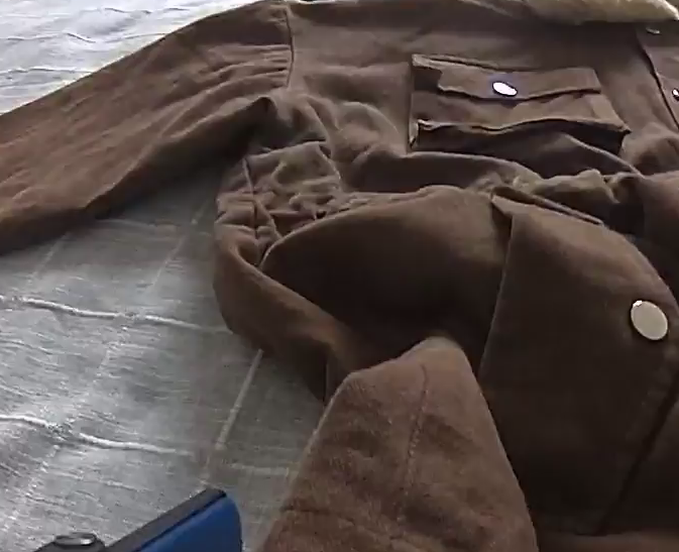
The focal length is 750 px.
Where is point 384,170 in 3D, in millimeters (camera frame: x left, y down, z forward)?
(-22, -52, 369)

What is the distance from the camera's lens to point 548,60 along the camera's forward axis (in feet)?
1.583

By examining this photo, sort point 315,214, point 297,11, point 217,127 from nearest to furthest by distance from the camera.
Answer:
point 315,214, point 217,127, point 297,11

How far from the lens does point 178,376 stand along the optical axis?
0.292 meters

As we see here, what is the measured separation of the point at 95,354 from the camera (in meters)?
0.307

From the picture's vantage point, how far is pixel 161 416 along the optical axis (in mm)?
277

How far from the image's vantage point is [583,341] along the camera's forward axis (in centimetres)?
22.1

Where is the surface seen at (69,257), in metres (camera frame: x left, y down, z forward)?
(0.137, -0.010, 0.362)

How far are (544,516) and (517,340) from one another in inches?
2.16

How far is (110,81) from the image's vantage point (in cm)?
49.8

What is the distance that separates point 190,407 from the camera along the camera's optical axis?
0.279 m

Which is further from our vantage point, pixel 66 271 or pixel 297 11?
pixel 297 11

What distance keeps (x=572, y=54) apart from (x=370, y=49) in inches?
5.45

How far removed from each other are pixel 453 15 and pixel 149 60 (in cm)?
21.9

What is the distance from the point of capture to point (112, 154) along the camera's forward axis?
411 millimetres

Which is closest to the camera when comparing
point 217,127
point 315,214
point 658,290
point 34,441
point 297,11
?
point 658,290

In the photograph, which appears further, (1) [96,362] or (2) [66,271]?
(2) [66,271]

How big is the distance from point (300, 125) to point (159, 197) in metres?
0.083

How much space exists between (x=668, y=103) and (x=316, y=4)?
0.842 ft

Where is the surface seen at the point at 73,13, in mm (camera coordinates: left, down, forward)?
(281, -267, 707)

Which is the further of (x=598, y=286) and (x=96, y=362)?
(x=96, y=362)

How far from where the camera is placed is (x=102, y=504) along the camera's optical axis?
9.76 inches

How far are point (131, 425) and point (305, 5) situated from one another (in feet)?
1.162
